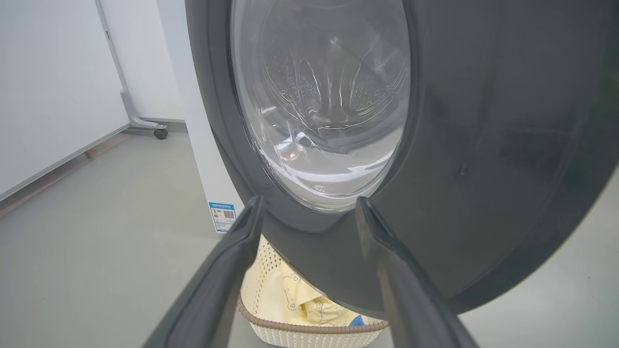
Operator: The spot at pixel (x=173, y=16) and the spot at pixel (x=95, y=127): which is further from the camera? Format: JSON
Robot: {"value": "spot at pixel (x=95, y=127)"}
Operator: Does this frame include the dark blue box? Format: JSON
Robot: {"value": false}
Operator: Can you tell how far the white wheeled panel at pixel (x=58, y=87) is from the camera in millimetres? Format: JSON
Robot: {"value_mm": 823}
